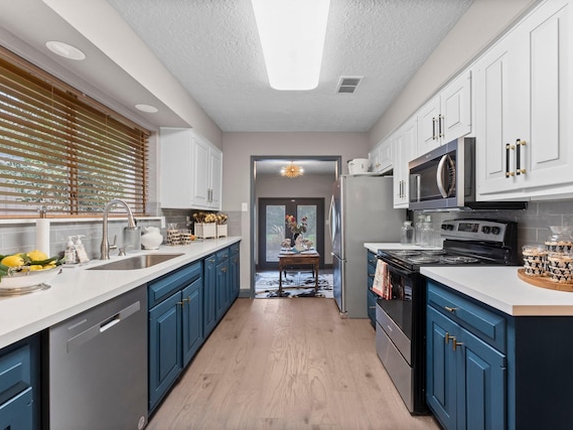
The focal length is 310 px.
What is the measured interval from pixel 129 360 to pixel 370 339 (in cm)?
213

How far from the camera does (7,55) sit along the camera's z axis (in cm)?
162

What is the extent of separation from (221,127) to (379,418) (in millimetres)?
3776

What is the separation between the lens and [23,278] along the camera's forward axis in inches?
46.3

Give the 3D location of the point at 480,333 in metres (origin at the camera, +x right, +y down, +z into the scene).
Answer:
(0.78, 0.48, 1.21)

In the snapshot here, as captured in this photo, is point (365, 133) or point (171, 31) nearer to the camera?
point (171, 31)

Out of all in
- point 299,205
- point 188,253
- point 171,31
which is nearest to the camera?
point 171,31

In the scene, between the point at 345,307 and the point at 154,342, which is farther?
the point at 345,307

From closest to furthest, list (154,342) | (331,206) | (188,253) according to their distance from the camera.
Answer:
(154,342), (188,253), (331,206)

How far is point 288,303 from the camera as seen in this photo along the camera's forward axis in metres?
4.09

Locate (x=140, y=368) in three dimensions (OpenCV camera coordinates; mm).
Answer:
(-727, 764, 1552)

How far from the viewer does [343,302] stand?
3.44 meters

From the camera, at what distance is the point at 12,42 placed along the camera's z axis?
1.63 meters

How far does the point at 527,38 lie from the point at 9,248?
105 inches

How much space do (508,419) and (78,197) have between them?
8.73ft

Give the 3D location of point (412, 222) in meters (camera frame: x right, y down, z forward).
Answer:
(1.43, 0.08, 3.45)

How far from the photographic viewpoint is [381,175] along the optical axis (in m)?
3.74

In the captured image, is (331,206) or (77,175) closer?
(77,175)

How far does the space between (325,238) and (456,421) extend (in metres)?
6.02

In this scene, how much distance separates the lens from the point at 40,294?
123 centimetres

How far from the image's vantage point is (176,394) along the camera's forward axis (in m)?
2.01

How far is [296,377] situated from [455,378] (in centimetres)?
116

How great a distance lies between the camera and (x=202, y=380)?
7.18 ft
